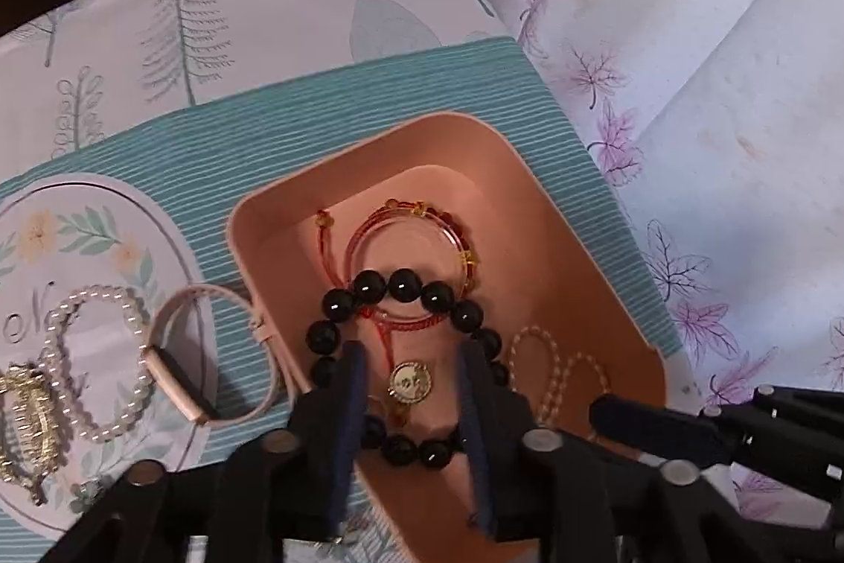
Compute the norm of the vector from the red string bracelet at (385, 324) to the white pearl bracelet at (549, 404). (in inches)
3.5
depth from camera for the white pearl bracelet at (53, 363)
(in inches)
6.8
